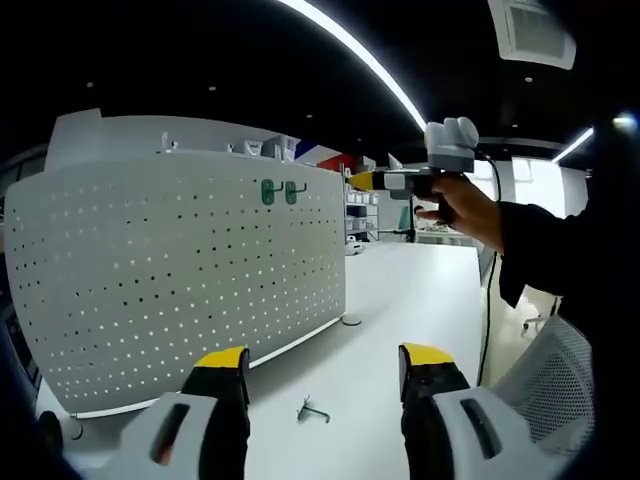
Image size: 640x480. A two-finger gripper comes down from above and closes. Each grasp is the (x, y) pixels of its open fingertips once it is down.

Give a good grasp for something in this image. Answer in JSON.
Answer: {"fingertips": [[283, 415], [337, 408]]}

